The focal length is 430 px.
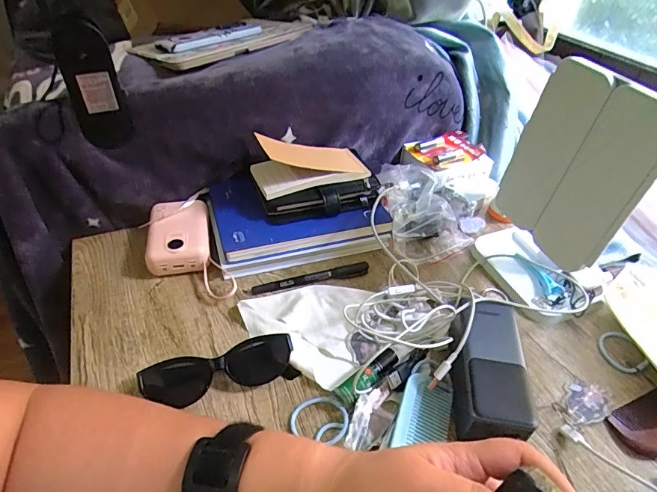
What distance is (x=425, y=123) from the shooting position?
2.206ft

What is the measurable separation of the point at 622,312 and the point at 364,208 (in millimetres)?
300

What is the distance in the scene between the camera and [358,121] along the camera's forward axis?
1.940 ft

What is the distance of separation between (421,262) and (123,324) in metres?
0.345

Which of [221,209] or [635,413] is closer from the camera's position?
[635,413]

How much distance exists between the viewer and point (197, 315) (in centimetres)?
45.7

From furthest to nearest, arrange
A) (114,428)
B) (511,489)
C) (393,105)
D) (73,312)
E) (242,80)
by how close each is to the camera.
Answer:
(393,105) > (242,80) > (73,312) > (114,428) > (511,489)

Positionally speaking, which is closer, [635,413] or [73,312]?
[635,413]

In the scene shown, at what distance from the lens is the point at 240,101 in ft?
1.701

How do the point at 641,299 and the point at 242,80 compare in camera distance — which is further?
the point at 242,80

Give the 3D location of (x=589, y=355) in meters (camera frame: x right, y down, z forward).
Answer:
(0.267, 0.112, 0.440)

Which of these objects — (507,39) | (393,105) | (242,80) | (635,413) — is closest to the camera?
(635,413)

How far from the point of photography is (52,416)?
0.941 ft

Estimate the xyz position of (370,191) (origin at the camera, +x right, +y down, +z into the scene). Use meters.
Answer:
(0.053, -0.069, 0.546)

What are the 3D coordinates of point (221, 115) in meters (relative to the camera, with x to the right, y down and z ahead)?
(-0.129, -0.157, 0.516)

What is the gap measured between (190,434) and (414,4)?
76.6 centimetres

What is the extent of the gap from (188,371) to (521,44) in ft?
4.069

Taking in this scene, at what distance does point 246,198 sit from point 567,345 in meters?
0.403

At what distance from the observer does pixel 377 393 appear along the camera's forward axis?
38.7 centimetres

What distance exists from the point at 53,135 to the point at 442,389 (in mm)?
475

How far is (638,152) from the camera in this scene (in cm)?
35.5

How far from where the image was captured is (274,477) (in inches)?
10.08

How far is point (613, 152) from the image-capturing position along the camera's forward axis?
1.232ft
